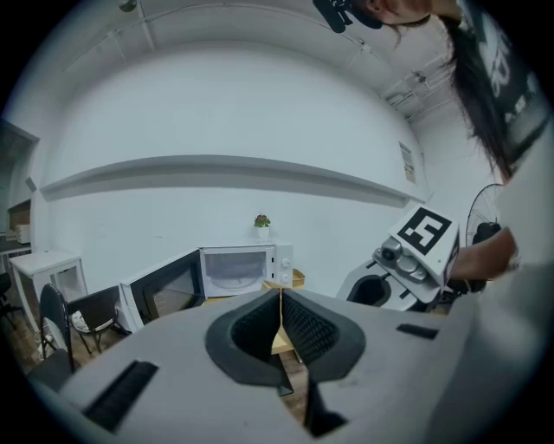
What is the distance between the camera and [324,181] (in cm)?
106.5

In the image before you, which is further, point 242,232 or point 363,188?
point 363,188

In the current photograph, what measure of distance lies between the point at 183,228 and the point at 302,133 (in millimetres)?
1086

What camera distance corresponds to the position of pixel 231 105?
0.720m

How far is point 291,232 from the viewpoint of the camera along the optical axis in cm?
98.0

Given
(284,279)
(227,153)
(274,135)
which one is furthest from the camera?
(274,135)

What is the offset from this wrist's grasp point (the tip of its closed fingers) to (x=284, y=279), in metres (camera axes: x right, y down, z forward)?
(0.024, 0.229, 0.489)

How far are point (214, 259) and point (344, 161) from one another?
3.922 ft

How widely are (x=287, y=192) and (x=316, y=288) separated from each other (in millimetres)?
846

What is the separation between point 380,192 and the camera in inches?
50.00

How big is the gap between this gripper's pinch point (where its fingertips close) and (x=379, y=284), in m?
0.135

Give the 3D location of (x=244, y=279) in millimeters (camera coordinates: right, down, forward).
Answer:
(-181, 319, 665)

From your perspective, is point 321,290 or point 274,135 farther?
point 321,290

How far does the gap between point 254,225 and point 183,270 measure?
0.524 meters

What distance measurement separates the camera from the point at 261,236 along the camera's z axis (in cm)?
79.9

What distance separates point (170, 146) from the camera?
2.027 feet

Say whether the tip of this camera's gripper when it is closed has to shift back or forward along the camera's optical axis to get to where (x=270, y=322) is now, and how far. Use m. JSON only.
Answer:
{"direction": "back", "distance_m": 0.027}

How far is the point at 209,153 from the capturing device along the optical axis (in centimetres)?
68.5

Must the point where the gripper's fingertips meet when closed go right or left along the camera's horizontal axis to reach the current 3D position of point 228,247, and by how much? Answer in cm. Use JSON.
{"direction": "left", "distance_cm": 22.2}

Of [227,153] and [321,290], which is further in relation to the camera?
[321,290]

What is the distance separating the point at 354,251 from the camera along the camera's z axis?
1152 millimetres

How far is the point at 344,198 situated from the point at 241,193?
0.894m

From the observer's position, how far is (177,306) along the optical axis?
1.026 feet

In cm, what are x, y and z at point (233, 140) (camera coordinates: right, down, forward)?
(-28.0, -51.1, 72.3)

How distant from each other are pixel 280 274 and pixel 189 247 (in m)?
0.651

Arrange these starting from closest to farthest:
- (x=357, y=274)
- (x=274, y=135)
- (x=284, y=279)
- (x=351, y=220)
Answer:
(x=357, y=274), (x=284, y=279), (x=274, y=135), (x=351, y=220)

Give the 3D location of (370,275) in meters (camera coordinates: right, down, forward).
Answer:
(0.125, 0.073, 0.148)
